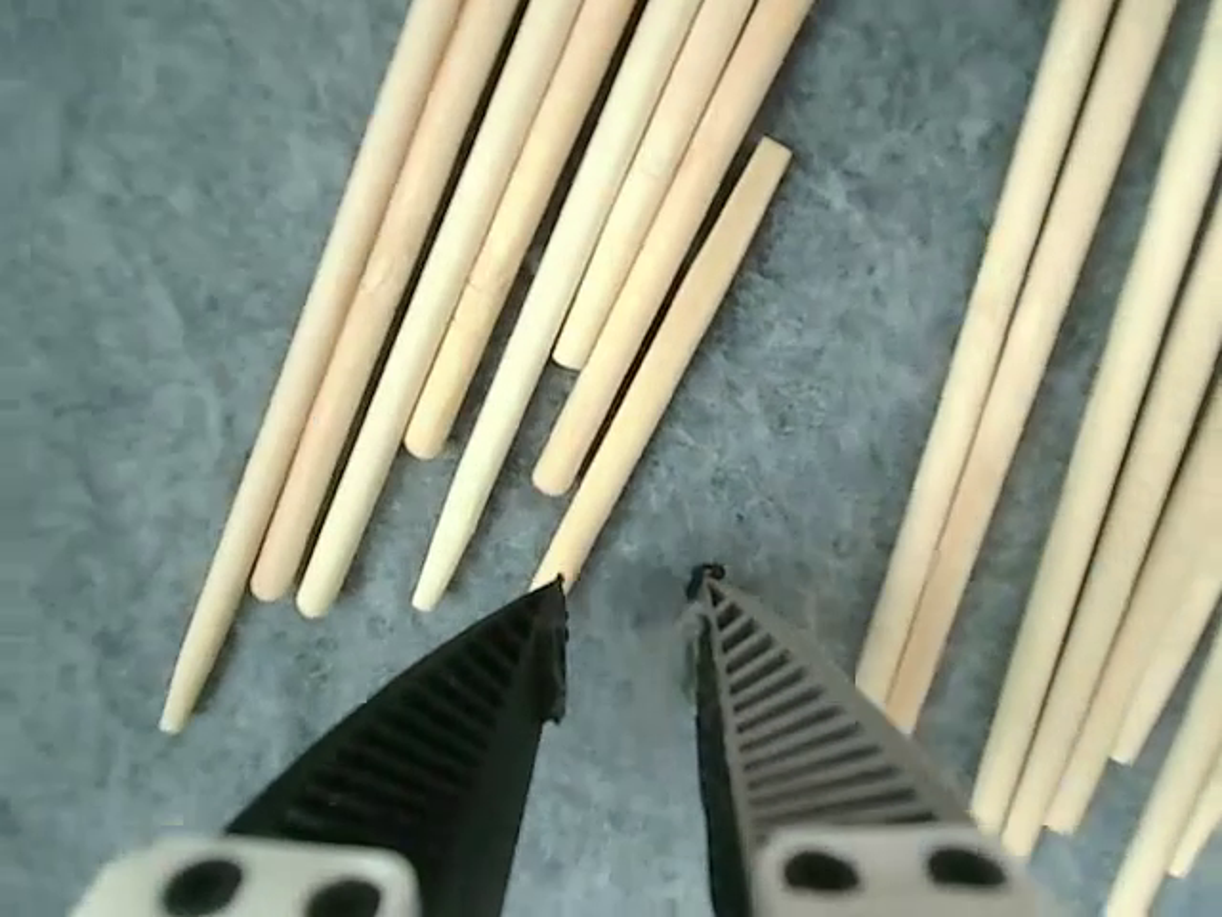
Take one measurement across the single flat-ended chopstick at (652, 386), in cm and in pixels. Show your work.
Actual span ≈ 6.7 cm
Edges: (557, 574), (777, 144)
Span in pixels = √((777 − 557)² + (574 − 144)²) = 483 px
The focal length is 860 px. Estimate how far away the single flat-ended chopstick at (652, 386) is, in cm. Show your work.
Distance = focal length × actual span / span in pixels = 860 × 6.7 / 483 = 11.9 cm
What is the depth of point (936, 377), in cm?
11.9
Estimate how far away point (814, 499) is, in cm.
12.7
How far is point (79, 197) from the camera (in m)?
0.116
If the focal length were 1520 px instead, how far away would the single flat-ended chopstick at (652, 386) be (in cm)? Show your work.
Distance = focal length × actual span / span in pixels = 1520 × 6.7 / 483 = 21.1 cm
